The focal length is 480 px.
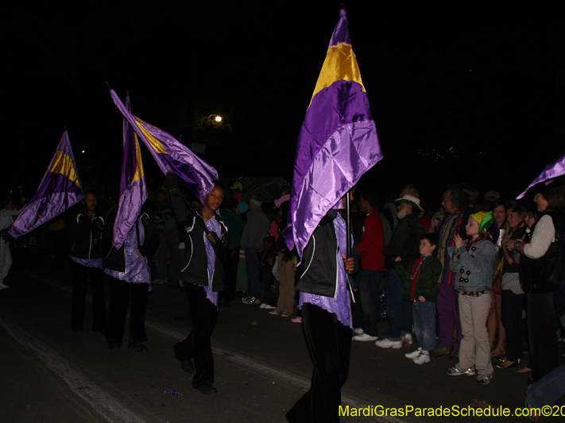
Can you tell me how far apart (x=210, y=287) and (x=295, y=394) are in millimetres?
1367

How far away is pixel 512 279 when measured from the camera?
18.6 ft

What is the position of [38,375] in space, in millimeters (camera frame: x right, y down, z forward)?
(-2641, 1780, 5106)

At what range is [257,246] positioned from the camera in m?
9.87

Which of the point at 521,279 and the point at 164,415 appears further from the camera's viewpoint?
the point at 521,279

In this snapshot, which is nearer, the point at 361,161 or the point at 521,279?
the point at 361,161

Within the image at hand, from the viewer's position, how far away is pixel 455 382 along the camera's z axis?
17.2 feet

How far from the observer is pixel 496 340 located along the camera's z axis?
6668 mm

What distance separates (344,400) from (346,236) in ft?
6.00

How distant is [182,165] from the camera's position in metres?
5.63

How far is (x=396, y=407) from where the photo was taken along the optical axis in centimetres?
455

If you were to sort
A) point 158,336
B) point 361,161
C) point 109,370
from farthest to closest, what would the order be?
point 158,336 → point 109,370 → point 361,161

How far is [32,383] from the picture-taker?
487cm

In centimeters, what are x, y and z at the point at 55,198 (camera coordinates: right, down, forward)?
(-366, -20, 761)

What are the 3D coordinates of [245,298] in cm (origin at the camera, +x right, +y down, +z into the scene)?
(-77, 182, 999)

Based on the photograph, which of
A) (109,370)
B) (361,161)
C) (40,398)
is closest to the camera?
(361,161)

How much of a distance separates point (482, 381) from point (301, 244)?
3002 millimetres

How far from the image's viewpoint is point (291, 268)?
8.43 meters

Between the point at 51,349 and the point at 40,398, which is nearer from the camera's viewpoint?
the point at 40,398

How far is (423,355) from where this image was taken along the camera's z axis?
19.6ft

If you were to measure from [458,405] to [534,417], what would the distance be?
0.64m

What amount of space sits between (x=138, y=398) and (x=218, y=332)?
8.91 feet

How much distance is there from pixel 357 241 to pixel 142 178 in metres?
3.32
